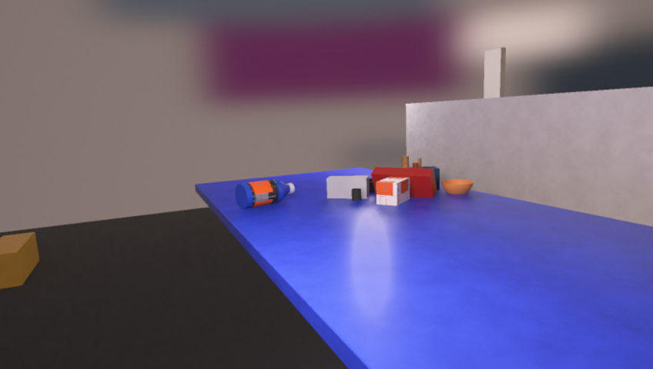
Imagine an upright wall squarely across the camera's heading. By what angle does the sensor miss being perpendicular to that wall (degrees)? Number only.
81
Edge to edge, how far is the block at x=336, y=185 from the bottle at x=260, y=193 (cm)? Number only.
9.4
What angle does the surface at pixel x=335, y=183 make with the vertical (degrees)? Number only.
0
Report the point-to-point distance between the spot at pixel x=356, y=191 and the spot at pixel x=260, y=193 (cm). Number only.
26.1
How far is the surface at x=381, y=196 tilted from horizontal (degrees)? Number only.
90
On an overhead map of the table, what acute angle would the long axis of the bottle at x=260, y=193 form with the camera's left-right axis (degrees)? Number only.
39
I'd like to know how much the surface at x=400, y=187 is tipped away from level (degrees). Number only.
90
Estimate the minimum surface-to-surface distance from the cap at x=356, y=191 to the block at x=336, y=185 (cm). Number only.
0.8
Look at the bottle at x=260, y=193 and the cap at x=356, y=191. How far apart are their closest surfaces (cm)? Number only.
16.5
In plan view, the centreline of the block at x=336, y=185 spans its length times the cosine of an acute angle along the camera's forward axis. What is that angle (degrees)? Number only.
75
